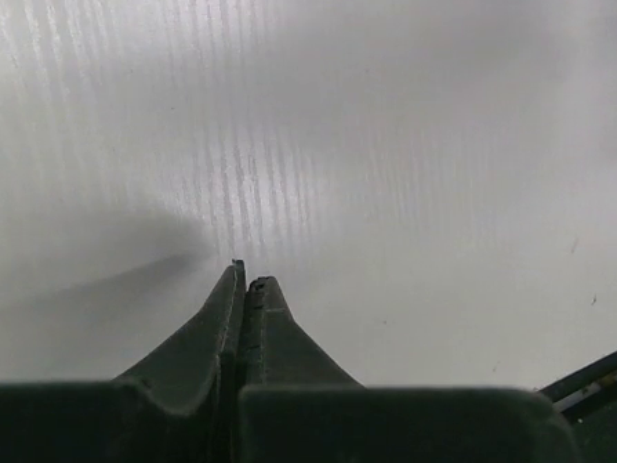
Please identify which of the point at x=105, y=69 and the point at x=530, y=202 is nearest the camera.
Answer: The point at x=105, y=69.
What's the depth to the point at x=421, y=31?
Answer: 18.7 centimetres.
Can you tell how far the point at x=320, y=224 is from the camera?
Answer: 18.6 centimetres.
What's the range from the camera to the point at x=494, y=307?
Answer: 23.9 centimetres.
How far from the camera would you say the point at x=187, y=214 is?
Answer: 16.3 centimetres.
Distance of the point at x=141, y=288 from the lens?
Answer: 16.2 centimetres.
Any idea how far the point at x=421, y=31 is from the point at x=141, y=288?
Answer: 12.7 centimetres.
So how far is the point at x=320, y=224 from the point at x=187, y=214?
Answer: 4.7 centimetres.
